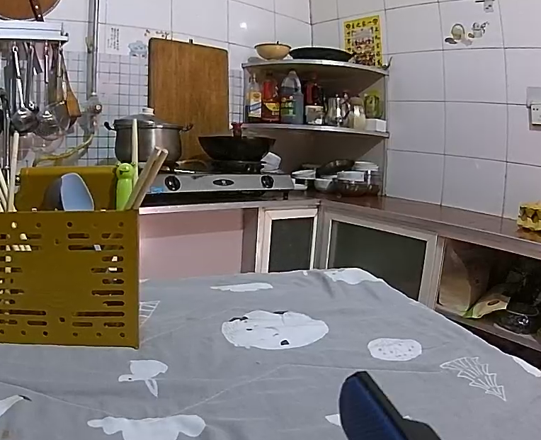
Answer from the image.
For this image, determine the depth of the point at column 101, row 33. The camera is 1.639 meters from the point at column 101, row 33.
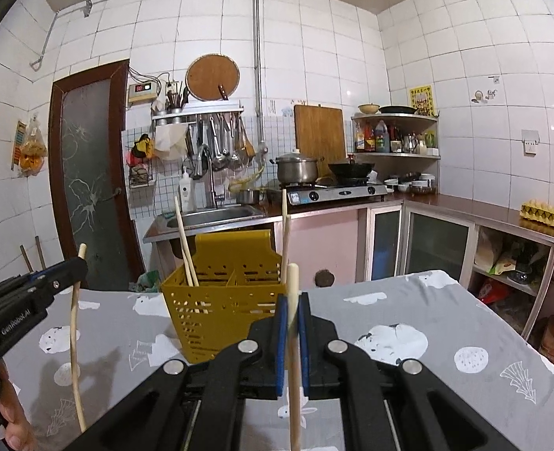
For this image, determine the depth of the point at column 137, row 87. The camera is 1.180 meters from the point at column 137, row 87.
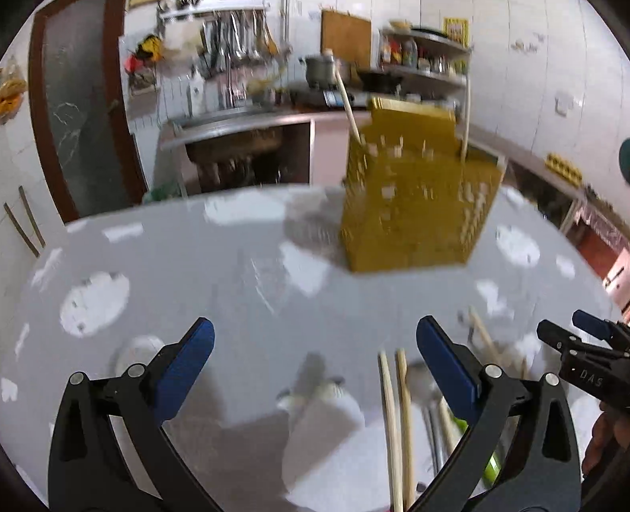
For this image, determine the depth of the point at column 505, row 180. The camera is 1.065 meters from the point at column 505, row 180.
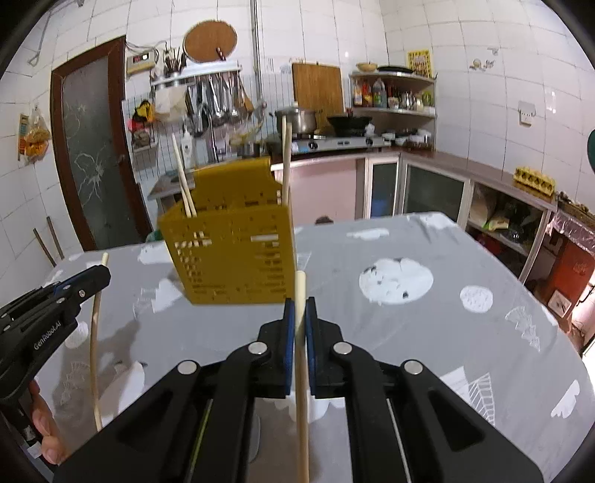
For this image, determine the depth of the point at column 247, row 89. The camera is 1.274 meters from the point at column 247, row 89.
